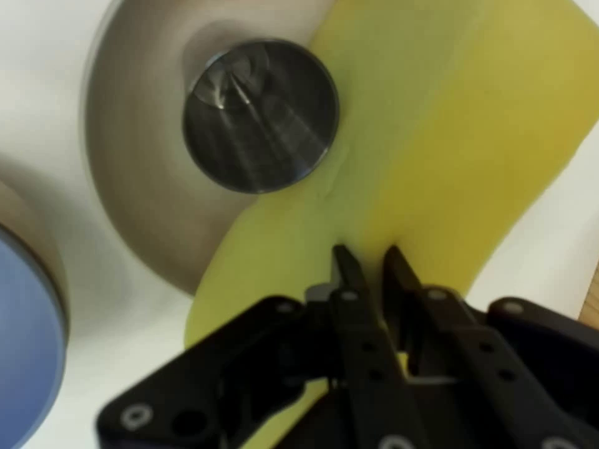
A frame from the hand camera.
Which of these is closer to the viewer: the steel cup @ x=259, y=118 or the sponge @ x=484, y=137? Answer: sponge
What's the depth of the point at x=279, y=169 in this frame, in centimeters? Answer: 17.5
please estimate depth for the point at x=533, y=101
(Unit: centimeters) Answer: 14.5
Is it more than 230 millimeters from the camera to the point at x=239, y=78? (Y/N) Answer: N.
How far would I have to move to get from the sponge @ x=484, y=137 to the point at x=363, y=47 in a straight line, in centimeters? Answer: 6.0
